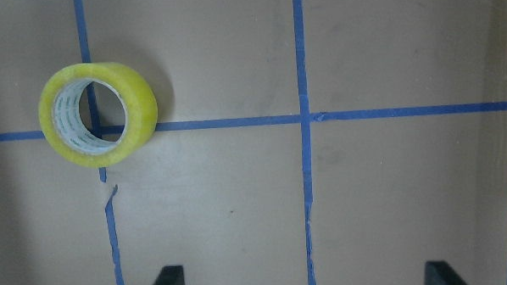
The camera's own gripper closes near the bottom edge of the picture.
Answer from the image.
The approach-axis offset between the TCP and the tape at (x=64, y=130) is 11 in.
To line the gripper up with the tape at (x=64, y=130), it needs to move 9 in left.
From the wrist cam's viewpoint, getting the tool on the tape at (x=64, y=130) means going up.
